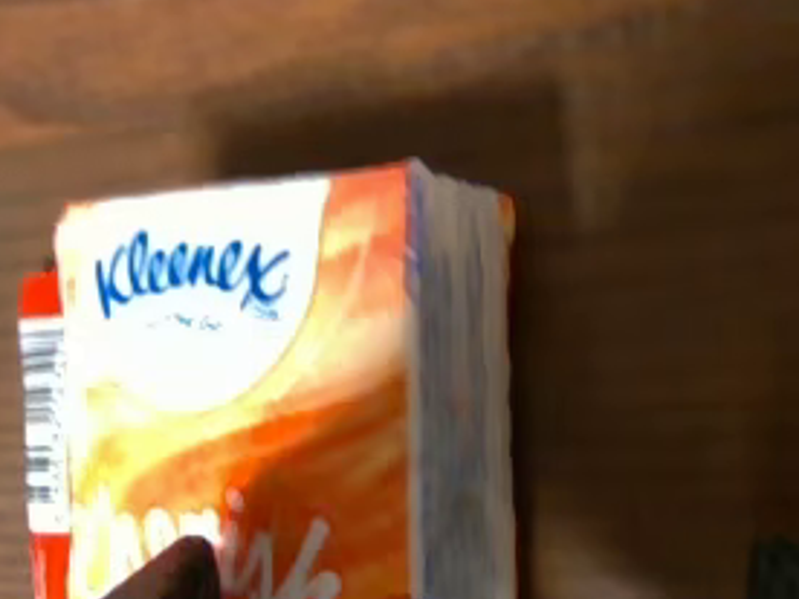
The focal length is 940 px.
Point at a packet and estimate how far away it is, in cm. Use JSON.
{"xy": [285, 308], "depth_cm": 9.4}
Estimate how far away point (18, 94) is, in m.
0.16
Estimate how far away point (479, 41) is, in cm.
11.8
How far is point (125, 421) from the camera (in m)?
0.10
